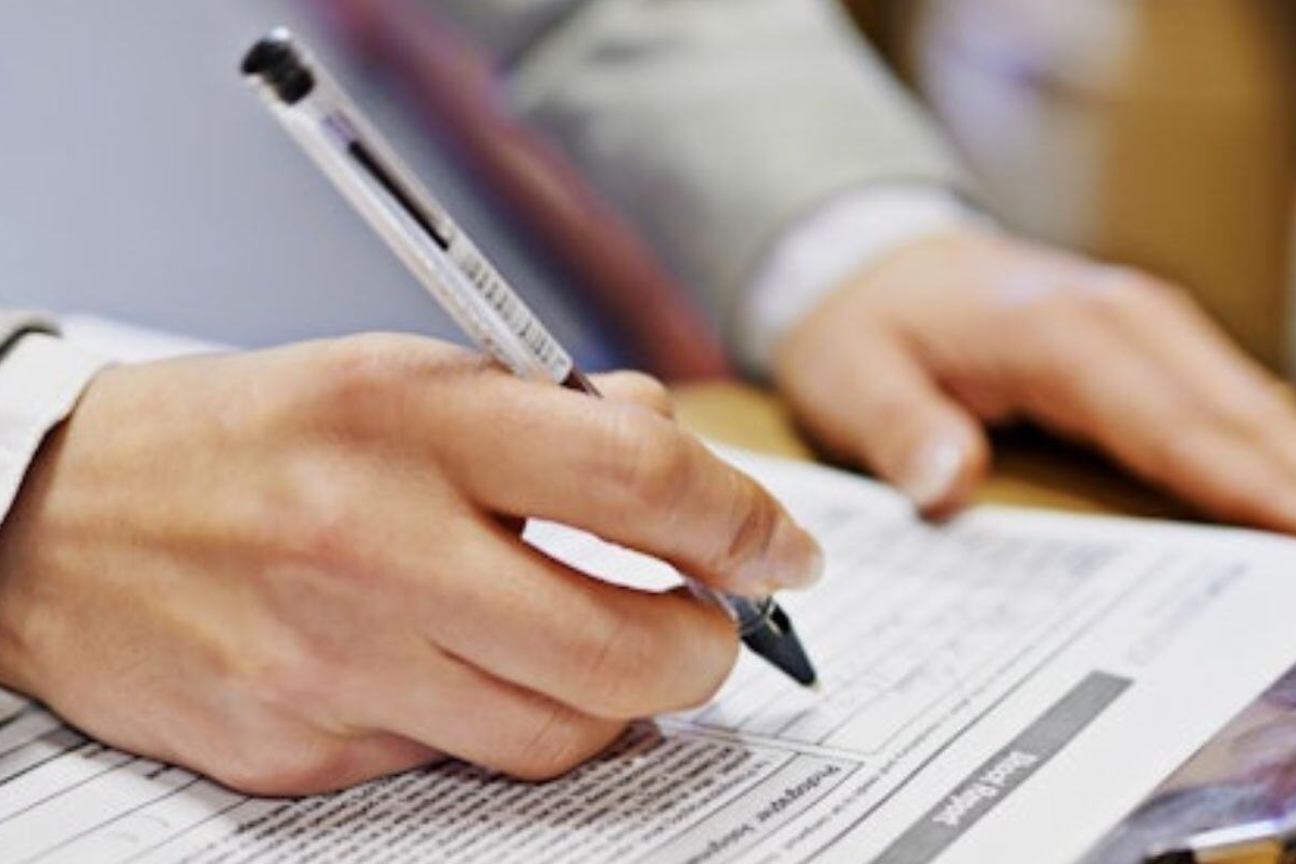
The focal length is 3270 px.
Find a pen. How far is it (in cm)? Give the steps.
Position in the image: (458, 273)
Edge pixels: (259, 40), (816, 679)
Apparent size = sqrt((816 - 259)^2 + (679 - 40)^2) = 848 px
Actual size: about 13.5 cm
Depth = focal length * actual size / apparent size = 3270 * 13.5 / 848 = 52.1 cm
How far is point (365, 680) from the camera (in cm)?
53.4
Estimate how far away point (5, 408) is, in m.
0.554
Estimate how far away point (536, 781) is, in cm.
54.6
